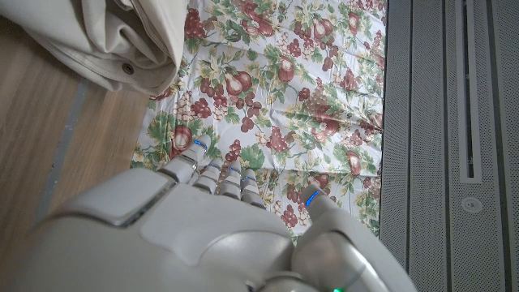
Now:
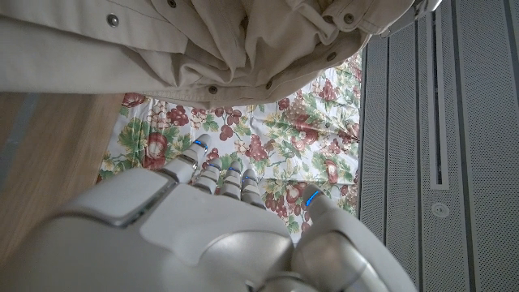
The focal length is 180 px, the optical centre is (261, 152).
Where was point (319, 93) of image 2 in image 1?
[339, 83]
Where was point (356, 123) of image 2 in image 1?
[379, 113]
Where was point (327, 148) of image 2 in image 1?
[348, 139]
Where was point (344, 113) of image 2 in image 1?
[366, 103]
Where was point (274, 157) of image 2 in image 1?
[295, 149]
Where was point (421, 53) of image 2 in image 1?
[449, 37]
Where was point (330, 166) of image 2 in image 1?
[352, 158]
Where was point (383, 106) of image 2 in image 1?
[406, 96]
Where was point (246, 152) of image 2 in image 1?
[267, 144]
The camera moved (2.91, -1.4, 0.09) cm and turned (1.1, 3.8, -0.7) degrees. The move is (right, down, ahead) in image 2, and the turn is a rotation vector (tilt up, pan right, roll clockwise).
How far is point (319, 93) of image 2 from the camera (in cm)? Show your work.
Same point in image 1: (339, 83)
Lens distortion: small, but non-square pixels can throw off triangulation
Estimated depth ≈ 73.2 cm
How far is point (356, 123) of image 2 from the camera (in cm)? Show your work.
Same point in image 1: (379, 113)
Lens distortion: small
Without the rotation = (379, 113) rotated by (-1.1, -3.8, 0.7) degrees = (363, 119)
Shift in x = 363 - 356 = 7 px, too small to triangulate
Estimated depth ≈ 79.4 cm
